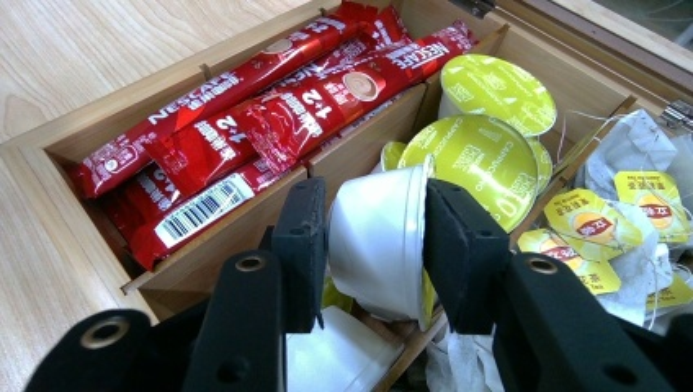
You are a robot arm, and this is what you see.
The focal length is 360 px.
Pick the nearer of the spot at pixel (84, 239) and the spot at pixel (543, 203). The spot at pixel (84, 239)
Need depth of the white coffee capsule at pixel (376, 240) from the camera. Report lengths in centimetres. 8.8 cm
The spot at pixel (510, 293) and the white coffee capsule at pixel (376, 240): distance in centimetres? 3.3 cm
